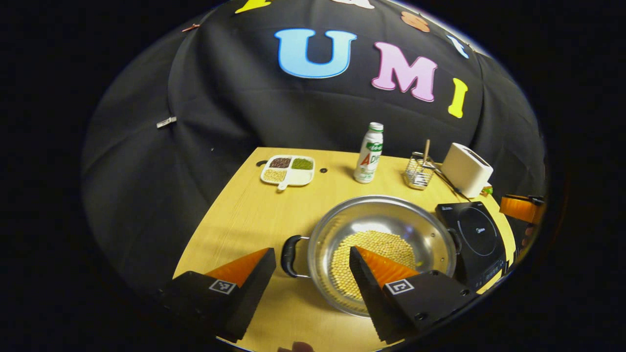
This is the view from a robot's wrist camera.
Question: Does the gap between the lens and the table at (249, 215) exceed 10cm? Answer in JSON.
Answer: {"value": true}

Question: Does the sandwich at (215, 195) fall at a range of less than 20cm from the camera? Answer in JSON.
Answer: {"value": null}

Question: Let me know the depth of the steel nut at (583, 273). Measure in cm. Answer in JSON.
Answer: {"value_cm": null}

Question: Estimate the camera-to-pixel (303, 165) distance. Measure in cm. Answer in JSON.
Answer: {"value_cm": 50.6}

